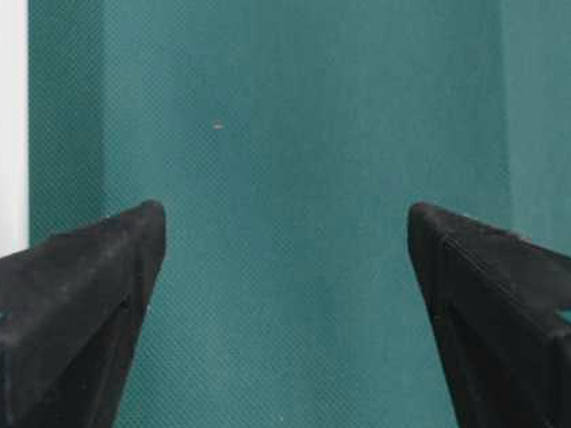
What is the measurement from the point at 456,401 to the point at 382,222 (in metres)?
0.11

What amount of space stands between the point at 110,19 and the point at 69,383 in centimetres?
15.4

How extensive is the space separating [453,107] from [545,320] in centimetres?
15.7

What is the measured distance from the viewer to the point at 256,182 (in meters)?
0.25

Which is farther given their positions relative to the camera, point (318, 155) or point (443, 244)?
point (318, 155)

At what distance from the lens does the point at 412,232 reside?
0.17 metres

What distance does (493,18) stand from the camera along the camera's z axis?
0.26 m

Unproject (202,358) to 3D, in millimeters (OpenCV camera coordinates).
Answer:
(-24, 41, 244)

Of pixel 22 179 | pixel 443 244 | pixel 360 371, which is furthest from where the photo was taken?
pixel 360 371

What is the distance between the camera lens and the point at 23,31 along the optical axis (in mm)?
216

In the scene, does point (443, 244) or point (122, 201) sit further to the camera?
point (122, 201)

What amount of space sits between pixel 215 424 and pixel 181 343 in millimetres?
24

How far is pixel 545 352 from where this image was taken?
10.8cm

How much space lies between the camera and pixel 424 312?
9.79 inches

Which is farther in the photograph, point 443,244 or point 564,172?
point 564,172

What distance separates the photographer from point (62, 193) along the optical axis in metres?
0.25

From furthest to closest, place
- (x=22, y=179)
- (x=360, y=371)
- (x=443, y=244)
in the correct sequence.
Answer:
(x=360, y=371), (x=22, y=179), (x=443, y=244)

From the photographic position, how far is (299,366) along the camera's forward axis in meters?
0.24

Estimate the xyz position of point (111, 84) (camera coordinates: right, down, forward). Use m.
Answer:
(-0.052, -0.038, 0.253)

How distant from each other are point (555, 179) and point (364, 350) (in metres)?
0.07

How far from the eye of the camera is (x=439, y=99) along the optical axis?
0.26 meters

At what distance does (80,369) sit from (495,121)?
16.4cm

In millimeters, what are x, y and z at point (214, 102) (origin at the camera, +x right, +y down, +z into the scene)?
(-21, -33, 254)
